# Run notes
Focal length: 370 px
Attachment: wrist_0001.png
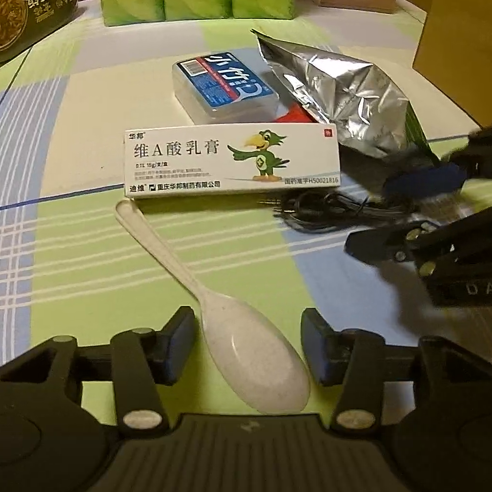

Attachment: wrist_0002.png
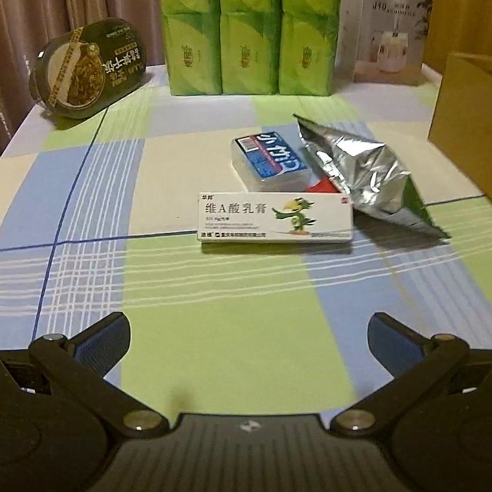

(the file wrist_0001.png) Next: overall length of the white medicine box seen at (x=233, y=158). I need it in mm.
121 millimetres.
